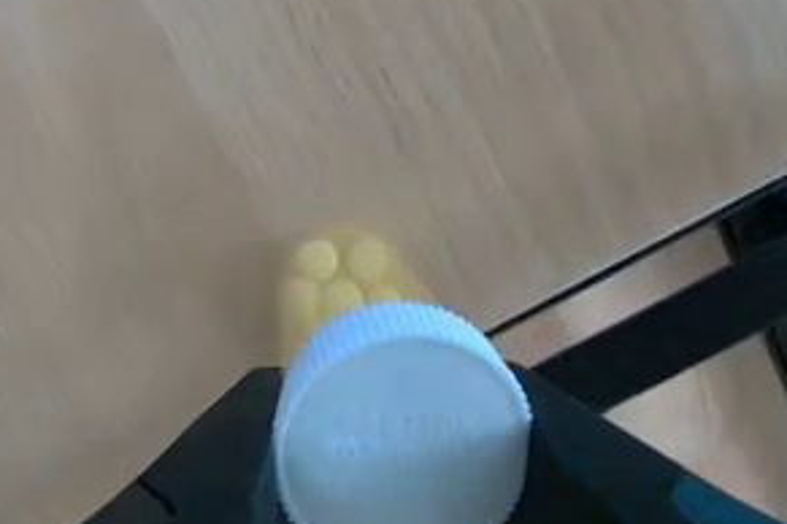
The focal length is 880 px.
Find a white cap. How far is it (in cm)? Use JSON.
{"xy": [401, 430], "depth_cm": 8.6}
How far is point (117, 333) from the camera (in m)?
0.15
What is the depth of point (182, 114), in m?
0.14
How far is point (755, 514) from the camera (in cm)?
6.8
